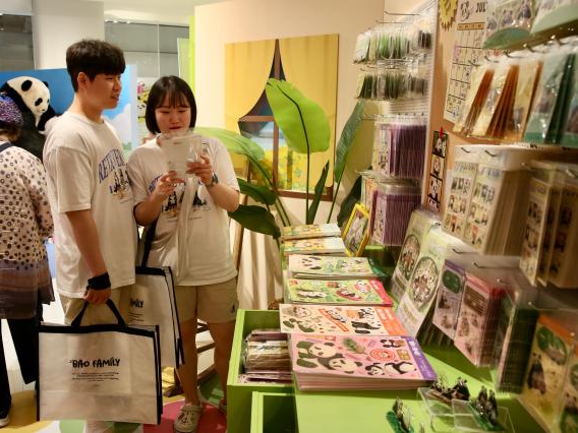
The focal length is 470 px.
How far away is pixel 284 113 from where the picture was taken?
269cm

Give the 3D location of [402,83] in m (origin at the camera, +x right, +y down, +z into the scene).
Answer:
(0.50, -0.58, 2.10)

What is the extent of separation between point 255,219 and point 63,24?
459 cm

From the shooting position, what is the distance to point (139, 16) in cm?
679

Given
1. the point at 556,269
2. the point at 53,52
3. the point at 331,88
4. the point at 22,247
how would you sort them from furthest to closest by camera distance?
the point at 53,52 > the point at 331,88 > the point at 22,247 > the point at 556,269

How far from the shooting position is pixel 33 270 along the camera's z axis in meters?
2.43

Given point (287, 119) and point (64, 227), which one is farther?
point (287, 119)

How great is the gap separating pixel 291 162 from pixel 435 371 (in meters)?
2.24

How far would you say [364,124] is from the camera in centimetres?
295

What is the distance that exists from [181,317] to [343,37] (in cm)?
198

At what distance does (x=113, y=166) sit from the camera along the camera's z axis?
1.86 m

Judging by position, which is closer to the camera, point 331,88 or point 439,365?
point 439,365

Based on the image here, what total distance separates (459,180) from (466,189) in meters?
0.05

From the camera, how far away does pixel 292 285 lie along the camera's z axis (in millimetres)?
1754

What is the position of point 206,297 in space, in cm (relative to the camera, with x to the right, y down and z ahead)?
(-39, 38, 220)

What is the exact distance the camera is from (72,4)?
5.81 m

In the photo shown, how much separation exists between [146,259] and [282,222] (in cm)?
144

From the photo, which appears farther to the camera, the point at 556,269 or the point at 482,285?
the point at 482,285

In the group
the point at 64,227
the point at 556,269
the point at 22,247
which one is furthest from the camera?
the point at 22,247

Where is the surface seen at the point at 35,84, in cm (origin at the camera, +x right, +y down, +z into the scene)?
(-237, -123, 437)

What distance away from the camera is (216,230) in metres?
2.16

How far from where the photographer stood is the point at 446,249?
57.1 inches

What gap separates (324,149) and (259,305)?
1414 mm
